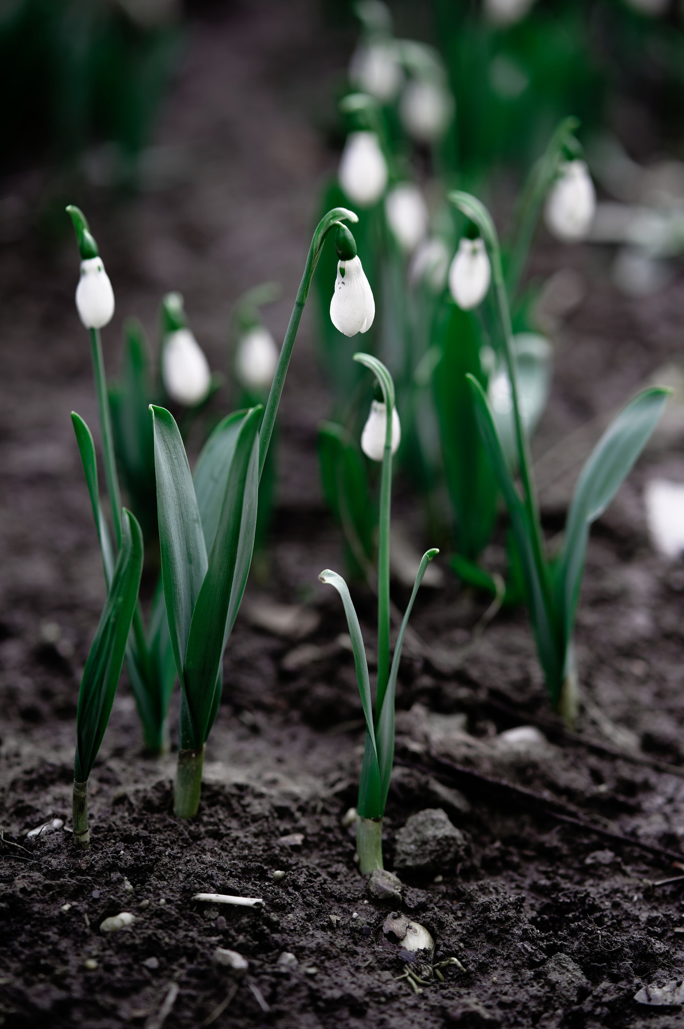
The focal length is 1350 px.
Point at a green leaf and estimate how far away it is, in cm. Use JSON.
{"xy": [224, 577], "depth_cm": 29.4}
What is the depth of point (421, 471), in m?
0.418
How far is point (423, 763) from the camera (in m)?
0.339
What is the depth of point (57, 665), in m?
0.386
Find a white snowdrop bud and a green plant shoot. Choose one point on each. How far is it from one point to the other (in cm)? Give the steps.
White snowdrop bud: pixel (571, 203), depth ≈ 36.0 cm
Green plant shoot: pixel (585, 505), depth ≈ 34.0 cm
Gap in the image plane ≈ 8.1 cm
Depth gap = 36.0 − 34.0 = 2.0 cm
Straight-line distance = √(gap in the image plane² + depth gap²) = √(8.1² + 2.0²) = 8.3 cm
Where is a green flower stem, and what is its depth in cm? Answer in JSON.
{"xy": [294, 326], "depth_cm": 28.6}
